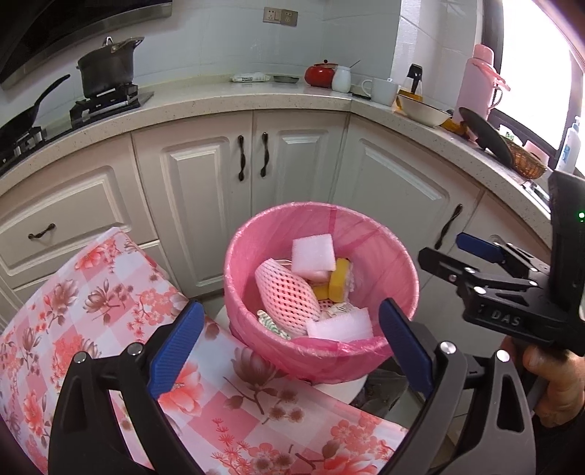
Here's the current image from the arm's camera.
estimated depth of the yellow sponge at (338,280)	34.0 cm.
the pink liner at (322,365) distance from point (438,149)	44.6 cm.
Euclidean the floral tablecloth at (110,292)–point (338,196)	72.0 cm.
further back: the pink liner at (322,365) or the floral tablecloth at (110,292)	The floral tablecloth.
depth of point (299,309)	30.9 cm.
